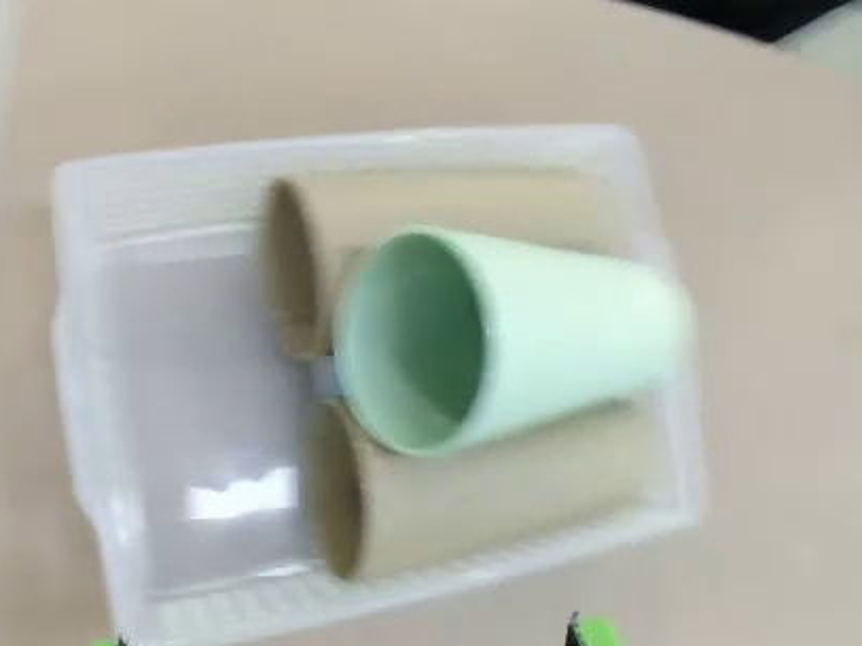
Prompt: Would pulling the tan-brown cup at 390,513 toward the mint cup at 530,310 mean dragging it to the left in the image?
Response: no

Prompt: If the mint cup at 530,310 started tipping sideways toward the tan-brown cup at 390,513, which side of the mint cup at 530,310, right or left as the camera sees it, would need a brace?
Response: left

